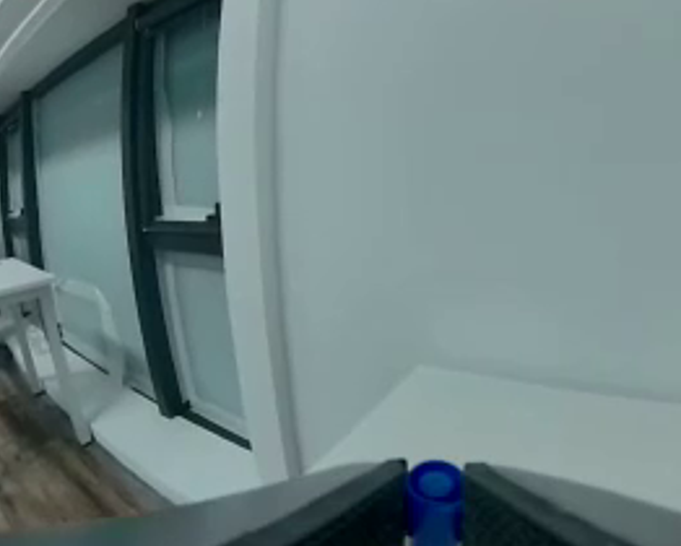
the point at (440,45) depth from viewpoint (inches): 20.5
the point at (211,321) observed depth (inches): 59.4
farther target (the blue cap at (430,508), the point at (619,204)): point at (619,204)
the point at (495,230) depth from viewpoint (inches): 20.8
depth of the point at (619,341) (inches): 17.7
